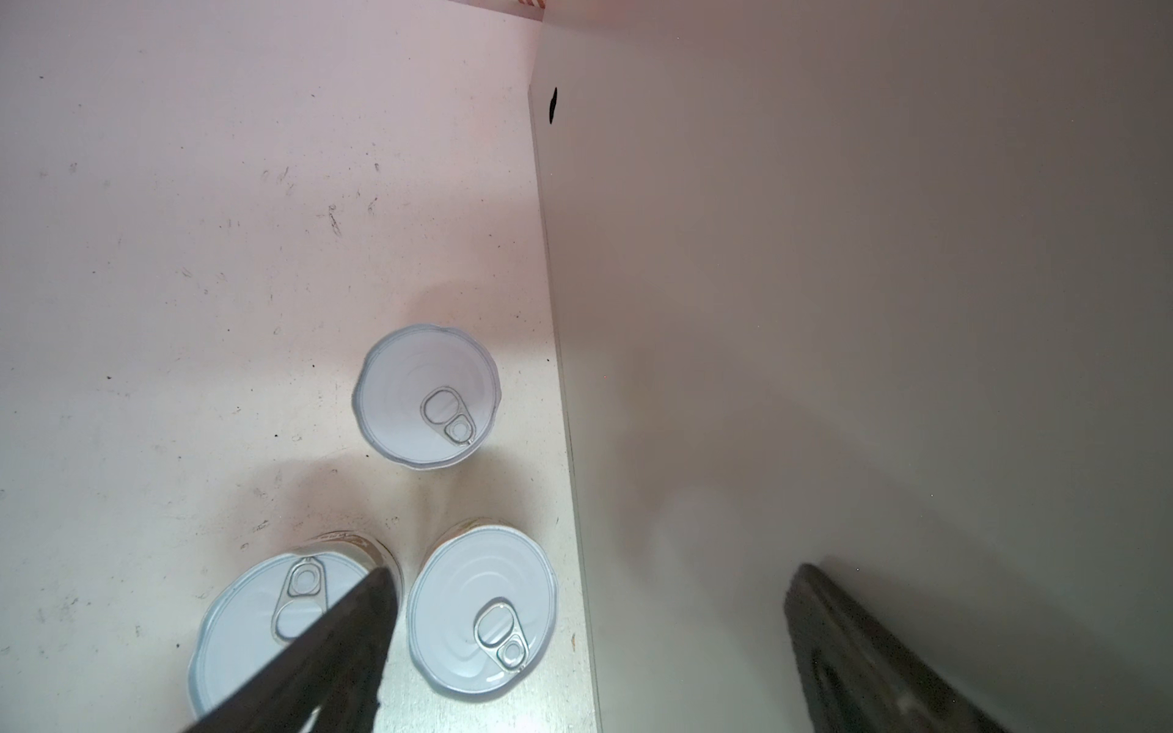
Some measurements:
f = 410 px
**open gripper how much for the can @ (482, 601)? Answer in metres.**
0.073

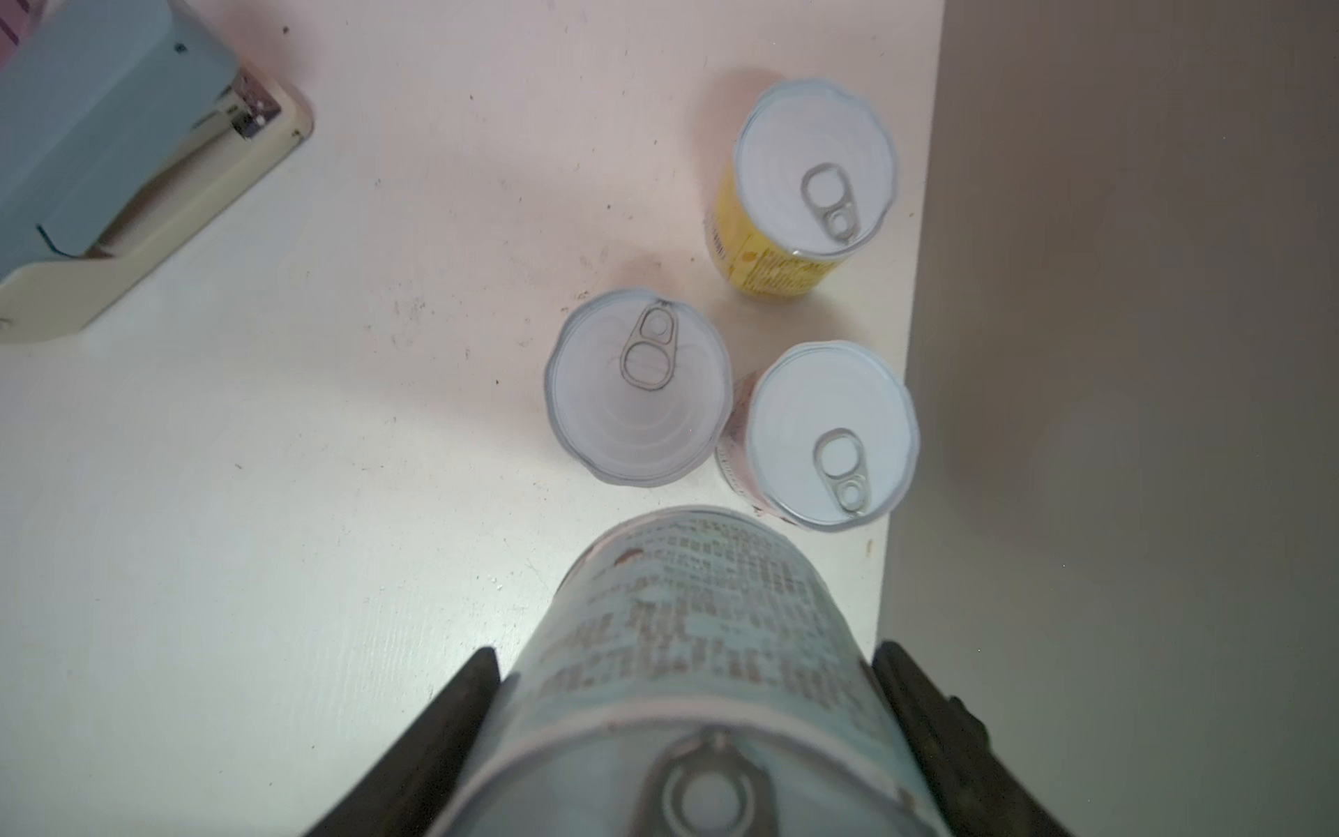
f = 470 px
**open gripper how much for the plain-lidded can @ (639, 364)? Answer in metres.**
0.072

